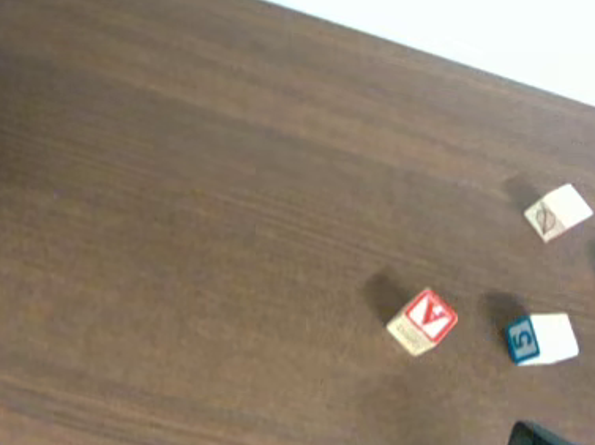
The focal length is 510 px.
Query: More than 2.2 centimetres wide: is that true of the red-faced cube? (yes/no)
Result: Yes
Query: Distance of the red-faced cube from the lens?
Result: 34.9 centimetres
